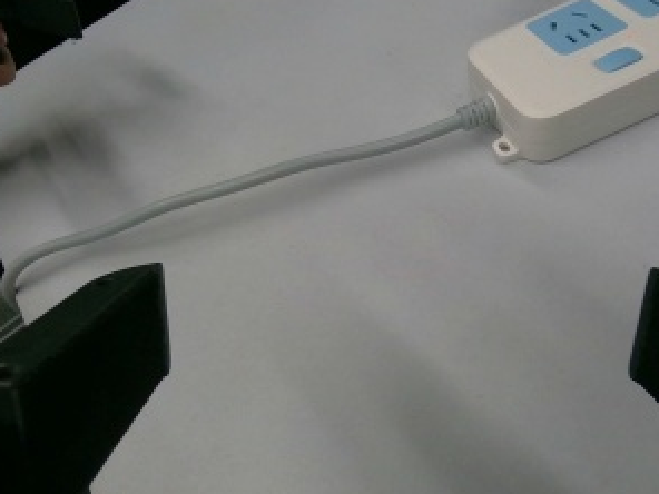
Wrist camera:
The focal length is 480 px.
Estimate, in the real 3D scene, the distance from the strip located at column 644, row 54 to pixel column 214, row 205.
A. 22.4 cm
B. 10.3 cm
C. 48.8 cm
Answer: A
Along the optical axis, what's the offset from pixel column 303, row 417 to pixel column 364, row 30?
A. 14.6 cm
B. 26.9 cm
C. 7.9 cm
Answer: A
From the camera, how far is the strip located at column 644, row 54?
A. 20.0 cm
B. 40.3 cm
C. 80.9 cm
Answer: A
